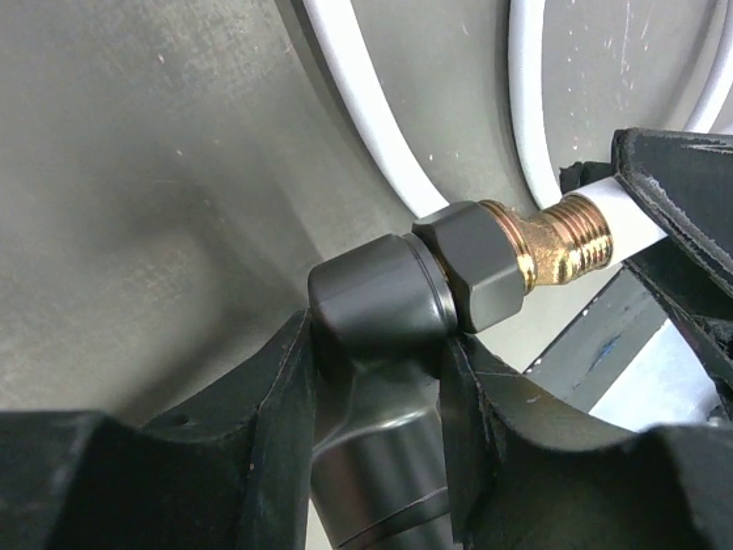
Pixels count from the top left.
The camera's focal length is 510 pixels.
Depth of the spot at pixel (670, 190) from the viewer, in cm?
12.1 cm
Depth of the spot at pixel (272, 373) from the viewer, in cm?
9.9 cm
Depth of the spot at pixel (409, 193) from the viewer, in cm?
20.7 cm
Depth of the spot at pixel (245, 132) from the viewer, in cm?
17.0 cm
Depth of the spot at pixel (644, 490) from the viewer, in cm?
3.7 cm
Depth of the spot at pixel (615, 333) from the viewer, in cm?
41.3 cm
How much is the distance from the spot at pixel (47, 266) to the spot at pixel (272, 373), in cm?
9.4 cm
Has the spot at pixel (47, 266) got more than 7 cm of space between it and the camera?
yes
